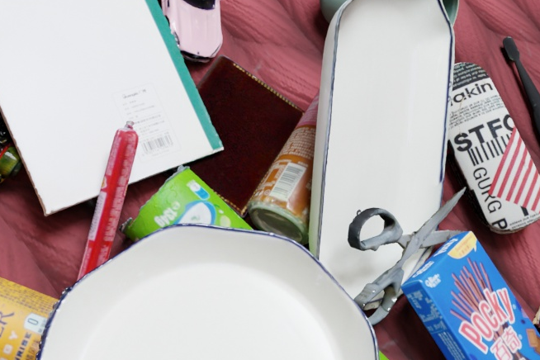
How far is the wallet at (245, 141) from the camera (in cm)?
63.5
